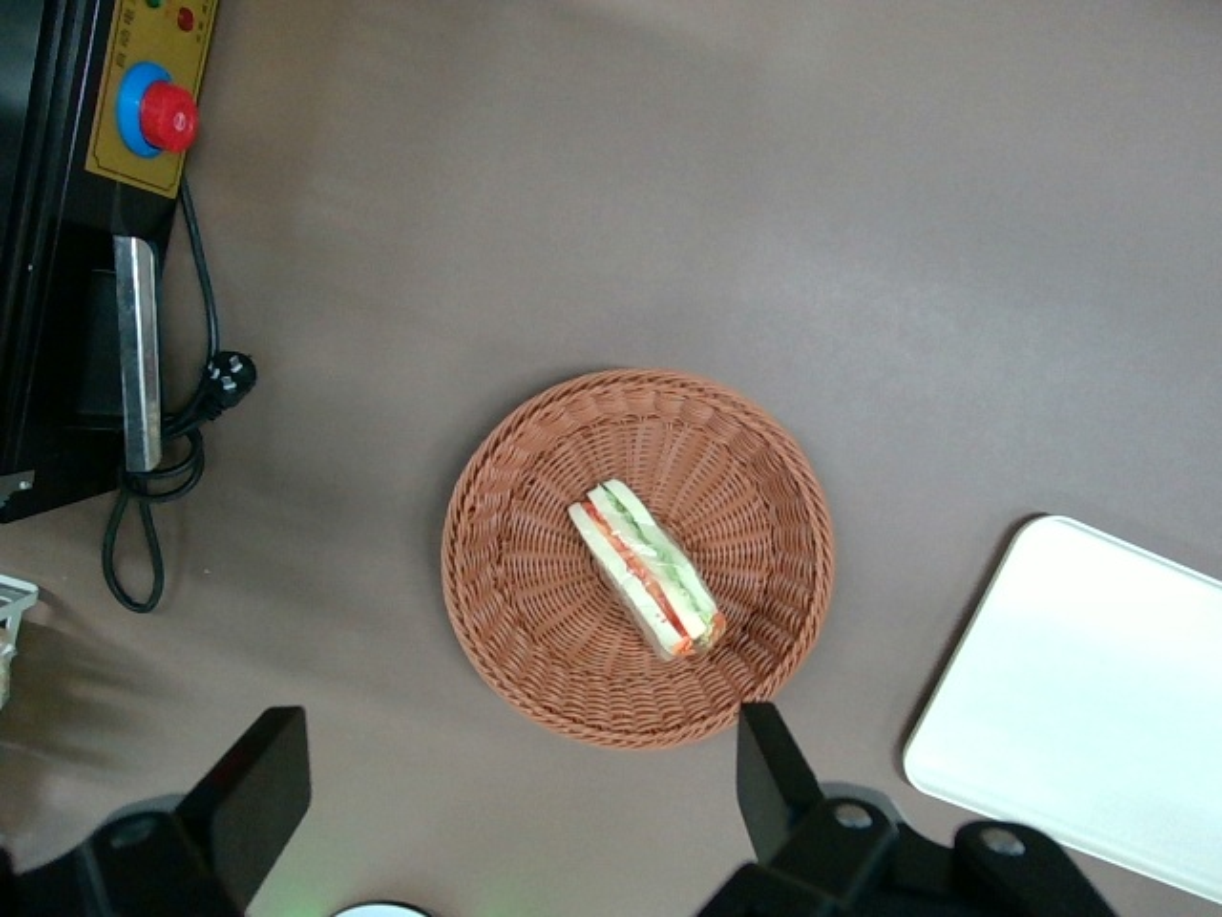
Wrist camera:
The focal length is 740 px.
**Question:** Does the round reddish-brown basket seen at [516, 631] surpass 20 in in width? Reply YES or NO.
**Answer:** NO

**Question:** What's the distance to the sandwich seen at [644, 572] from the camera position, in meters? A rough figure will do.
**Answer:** 0.51 m

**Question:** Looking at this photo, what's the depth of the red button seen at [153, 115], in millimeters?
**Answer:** 472 mm

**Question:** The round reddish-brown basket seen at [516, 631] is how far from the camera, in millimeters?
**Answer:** 594 mm

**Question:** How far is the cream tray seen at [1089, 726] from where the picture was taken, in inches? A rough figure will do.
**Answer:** 25 in

